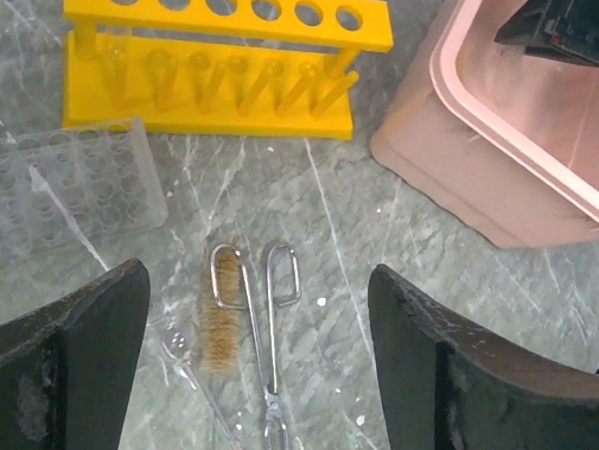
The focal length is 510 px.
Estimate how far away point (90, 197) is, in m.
0.368
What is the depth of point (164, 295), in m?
0.369
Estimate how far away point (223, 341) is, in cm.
37.4
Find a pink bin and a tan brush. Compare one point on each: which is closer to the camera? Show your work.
Pink bin: pixel (540, 125), depth ≈ 53.4 cm
Tan brush: pixel (225, 260), depth ≈ 39.1 cm
Comparison: 39.1 < 53.4
Answer: tan brush
